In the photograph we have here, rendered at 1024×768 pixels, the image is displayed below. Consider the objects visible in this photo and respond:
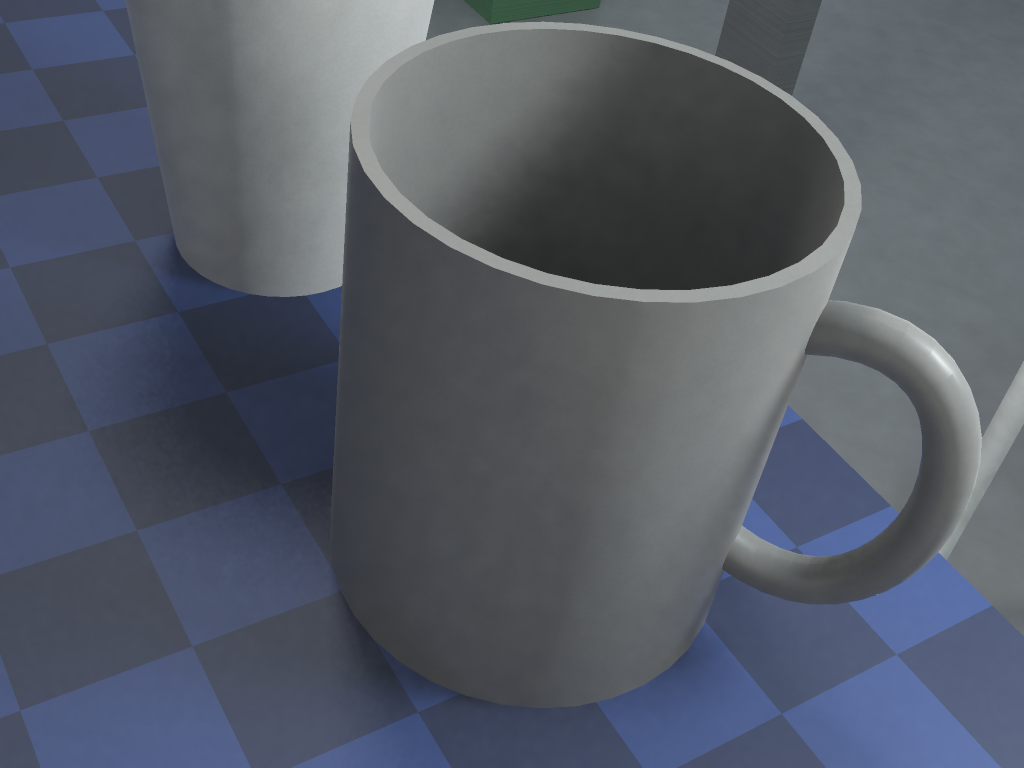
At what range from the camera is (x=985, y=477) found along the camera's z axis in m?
1.26

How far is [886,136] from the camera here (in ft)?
7.64

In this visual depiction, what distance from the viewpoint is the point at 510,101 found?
25.5 centimetres

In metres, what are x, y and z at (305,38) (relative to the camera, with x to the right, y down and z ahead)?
(-0.047, -0.079, 0.282)

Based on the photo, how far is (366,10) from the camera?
0.28 m

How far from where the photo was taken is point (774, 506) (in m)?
0.31

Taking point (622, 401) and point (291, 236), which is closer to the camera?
point (622, 401)

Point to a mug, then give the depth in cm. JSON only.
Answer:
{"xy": [586, 409], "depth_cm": 19.9}

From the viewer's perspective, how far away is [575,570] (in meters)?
0.23

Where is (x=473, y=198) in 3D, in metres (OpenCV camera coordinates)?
(-0.008, -0.040, 0.268)

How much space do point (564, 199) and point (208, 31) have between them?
9.0 centimetres

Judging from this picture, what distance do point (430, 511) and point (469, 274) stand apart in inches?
2.17

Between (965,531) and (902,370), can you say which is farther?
(965,531)

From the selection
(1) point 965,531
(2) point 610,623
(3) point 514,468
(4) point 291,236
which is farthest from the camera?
(1) point 965,531

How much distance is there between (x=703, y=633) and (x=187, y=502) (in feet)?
0.40

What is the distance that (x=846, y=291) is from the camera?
1938 millimetres

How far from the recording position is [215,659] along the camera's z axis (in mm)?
253

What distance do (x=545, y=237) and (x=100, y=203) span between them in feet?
0.50
